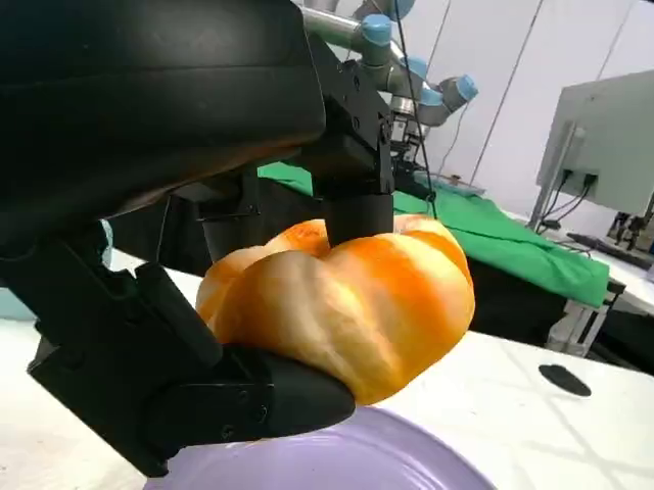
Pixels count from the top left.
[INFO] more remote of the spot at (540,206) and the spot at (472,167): spot at (472,167)
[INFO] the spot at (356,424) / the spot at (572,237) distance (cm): 142
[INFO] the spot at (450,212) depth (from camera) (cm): 89
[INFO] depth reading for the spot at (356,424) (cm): 27
